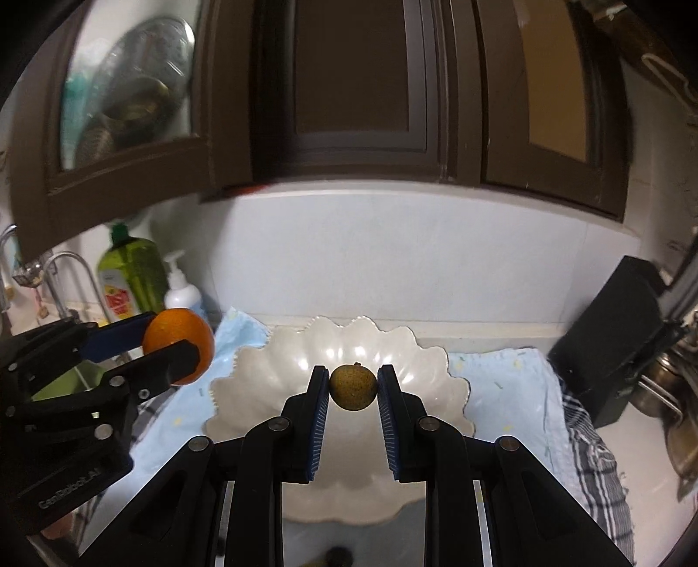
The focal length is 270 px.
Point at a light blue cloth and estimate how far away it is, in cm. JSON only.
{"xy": [511, 393], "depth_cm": 31.4}
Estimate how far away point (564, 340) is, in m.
0.33
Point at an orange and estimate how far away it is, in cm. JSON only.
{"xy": [181, 334], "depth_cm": 11.7}
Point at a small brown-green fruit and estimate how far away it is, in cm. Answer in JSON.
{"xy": [352, 388], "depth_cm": 11.1}
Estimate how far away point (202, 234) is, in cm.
34.9
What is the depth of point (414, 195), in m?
0.30
